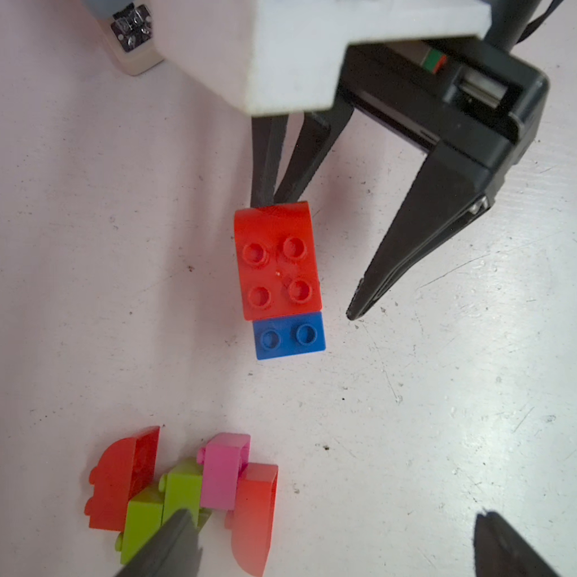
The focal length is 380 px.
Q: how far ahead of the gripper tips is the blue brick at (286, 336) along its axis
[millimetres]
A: about 87 mm
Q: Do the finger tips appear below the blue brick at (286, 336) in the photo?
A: yes
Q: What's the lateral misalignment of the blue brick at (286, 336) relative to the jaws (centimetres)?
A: 2.0 cm left
